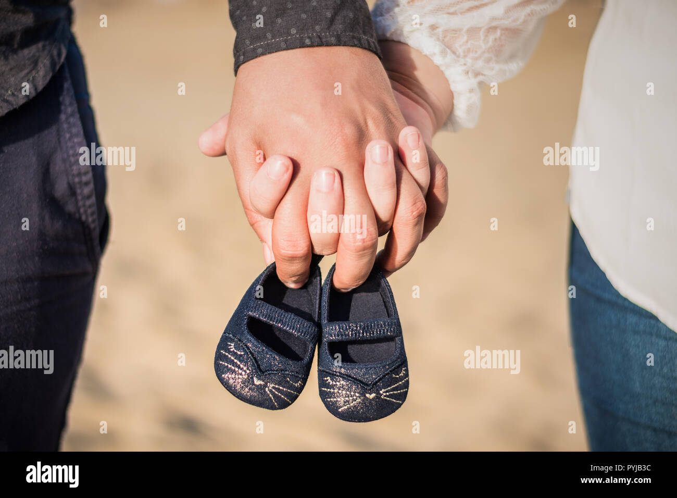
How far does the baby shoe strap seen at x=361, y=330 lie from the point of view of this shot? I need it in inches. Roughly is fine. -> 15 inches
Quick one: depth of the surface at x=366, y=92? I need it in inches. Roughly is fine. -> 13 inches
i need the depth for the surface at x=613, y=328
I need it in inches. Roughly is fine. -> 15 inches
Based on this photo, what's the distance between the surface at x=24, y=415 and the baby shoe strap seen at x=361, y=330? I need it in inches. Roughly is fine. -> 9 inches
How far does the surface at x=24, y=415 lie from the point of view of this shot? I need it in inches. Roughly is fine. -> 15 inches
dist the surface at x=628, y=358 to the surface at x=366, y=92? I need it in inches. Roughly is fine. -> 9 inches
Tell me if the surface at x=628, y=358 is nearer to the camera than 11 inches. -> No
